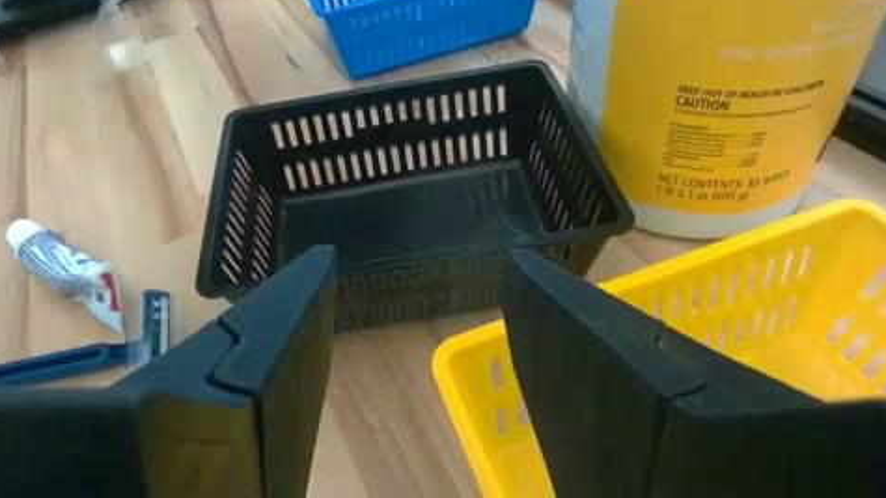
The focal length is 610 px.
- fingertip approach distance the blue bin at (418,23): 29.0 cm
